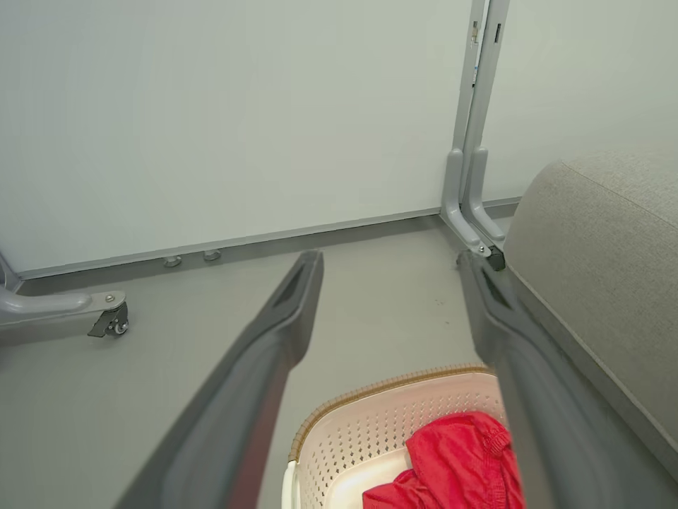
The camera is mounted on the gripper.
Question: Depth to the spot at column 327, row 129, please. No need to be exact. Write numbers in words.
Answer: Six hundred ninety-one millimetres

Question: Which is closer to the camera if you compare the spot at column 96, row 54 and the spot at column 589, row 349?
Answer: The spot at column 589, row 349

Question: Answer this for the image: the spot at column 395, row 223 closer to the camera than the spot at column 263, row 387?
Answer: No

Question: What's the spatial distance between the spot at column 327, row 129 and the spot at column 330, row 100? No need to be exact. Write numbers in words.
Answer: Fifty-four millimetres

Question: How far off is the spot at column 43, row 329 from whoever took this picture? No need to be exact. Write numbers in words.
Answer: Six hundred ninety-three millimetres

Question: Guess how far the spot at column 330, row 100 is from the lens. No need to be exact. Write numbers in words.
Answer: Six hundred sixty millimetres

